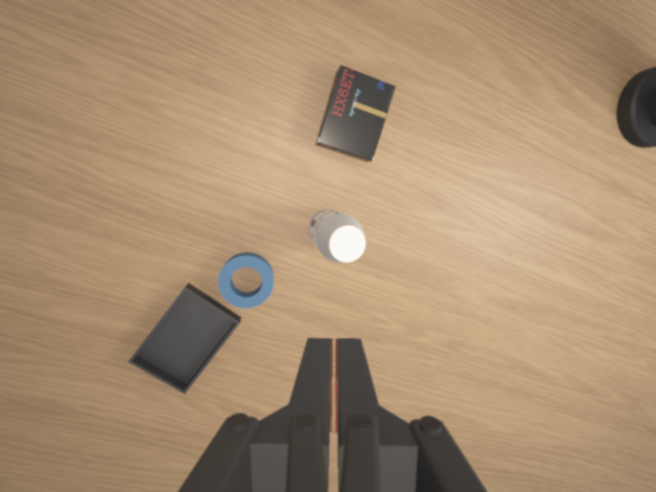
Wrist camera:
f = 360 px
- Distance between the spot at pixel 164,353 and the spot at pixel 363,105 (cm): 32.6
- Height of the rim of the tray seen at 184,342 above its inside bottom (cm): 1.3
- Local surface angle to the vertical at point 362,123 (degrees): 90
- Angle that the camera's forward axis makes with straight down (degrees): 14
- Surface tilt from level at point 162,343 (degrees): 0
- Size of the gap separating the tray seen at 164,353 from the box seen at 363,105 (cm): 19.3
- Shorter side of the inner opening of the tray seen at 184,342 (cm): 6.0
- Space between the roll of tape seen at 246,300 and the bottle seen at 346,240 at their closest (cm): 5.1
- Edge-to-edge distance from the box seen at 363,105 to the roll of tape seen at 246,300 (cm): 12.8
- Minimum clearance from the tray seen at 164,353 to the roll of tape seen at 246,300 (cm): 1.2
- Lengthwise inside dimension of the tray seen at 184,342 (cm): 9.0
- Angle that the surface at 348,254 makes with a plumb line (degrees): 90
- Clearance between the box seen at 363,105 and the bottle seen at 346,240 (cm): 5.8
